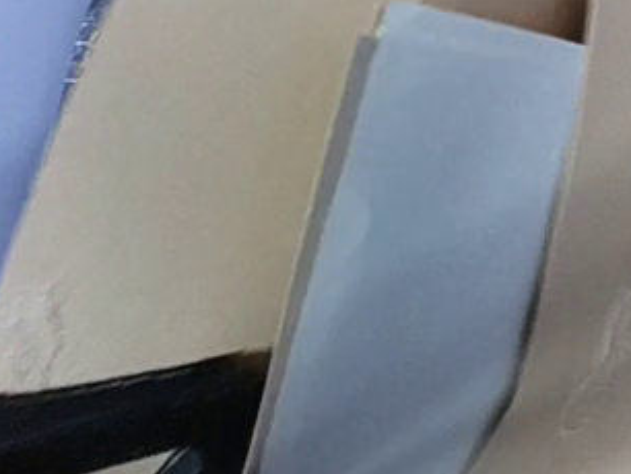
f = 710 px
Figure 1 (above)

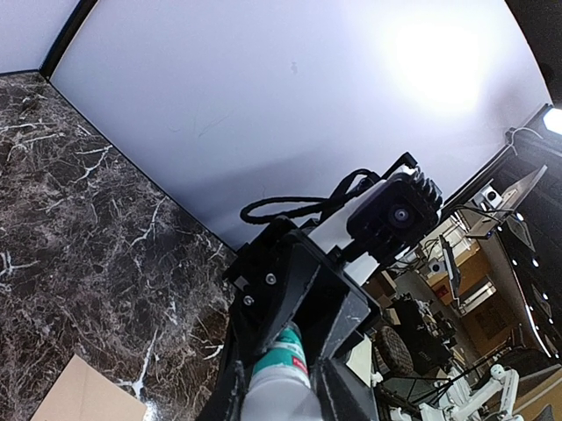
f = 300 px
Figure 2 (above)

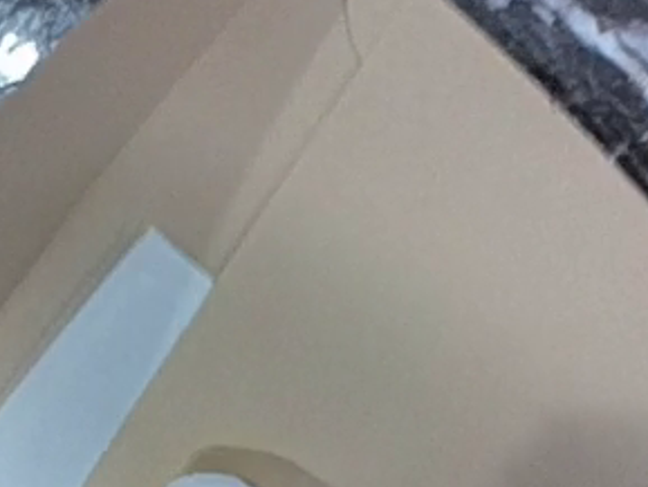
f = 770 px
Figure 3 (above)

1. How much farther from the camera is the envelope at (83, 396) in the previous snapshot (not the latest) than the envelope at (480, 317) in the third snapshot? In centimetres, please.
13.2 cm
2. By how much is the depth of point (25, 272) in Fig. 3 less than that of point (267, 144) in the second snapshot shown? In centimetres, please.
56.0 cm
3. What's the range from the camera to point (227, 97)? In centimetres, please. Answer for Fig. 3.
around 11.2 cm
